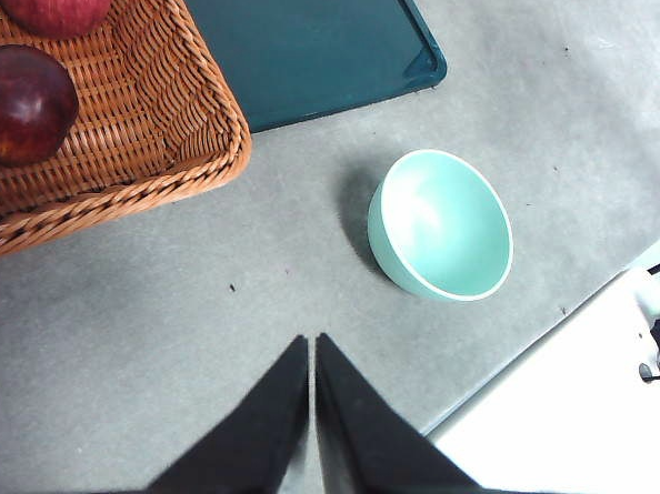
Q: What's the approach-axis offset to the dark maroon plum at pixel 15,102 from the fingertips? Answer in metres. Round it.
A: 0.16
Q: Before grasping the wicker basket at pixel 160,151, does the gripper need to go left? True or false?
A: True.
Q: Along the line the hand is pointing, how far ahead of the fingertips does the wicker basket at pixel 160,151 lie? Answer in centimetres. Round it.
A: 24
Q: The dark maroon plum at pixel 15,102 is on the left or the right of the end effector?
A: left
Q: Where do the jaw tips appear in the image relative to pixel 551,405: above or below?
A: Above.
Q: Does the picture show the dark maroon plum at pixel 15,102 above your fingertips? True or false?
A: True.
